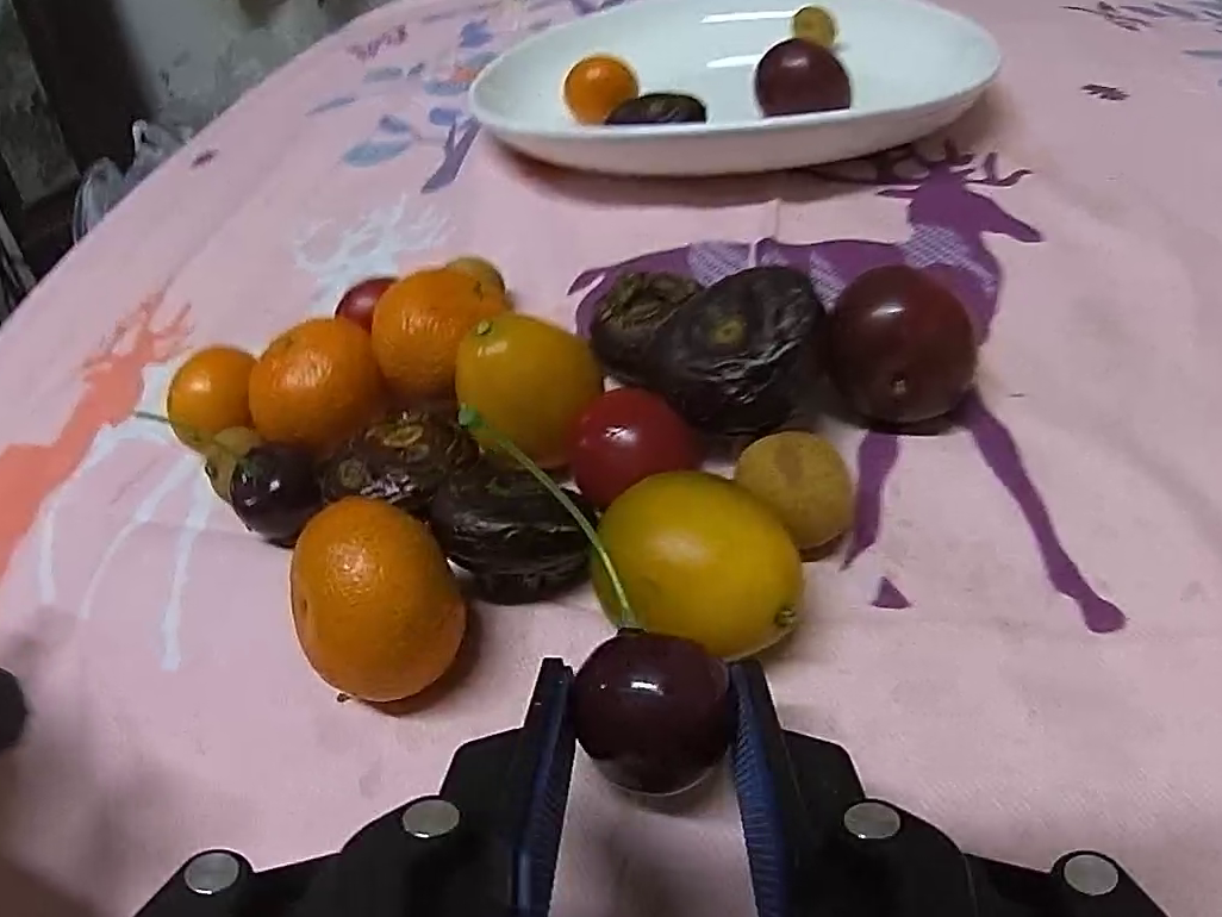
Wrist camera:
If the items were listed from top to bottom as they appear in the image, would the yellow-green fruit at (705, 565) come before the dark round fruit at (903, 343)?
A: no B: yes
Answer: A
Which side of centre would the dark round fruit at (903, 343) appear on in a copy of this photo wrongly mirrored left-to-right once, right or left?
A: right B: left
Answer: B
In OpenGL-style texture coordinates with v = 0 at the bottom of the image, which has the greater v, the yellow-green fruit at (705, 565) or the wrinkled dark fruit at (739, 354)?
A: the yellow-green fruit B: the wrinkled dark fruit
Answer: B
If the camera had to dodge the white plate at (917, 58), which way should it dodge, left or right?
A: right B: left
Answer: B
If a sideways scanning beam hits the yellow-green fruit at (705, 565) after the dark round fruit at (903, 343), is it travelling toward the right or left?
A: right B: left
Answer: B
